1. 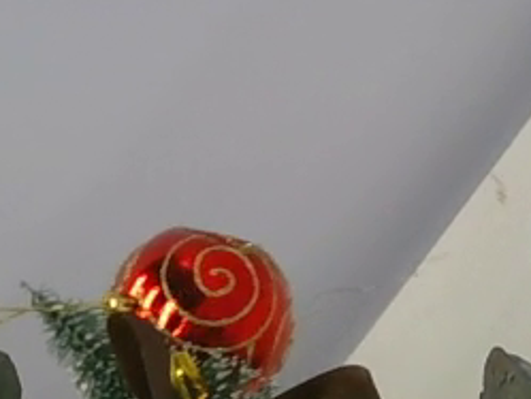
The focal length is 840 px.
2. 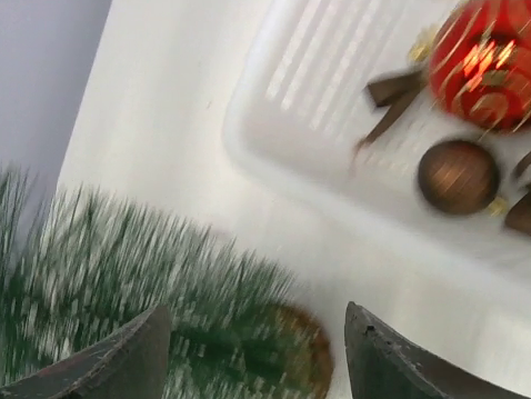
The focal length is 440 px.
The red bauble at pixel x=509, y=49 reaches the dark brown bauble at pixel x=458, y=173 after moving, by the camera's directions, 0.5 in to the left, 2.2 in down and 1.2 in forward.
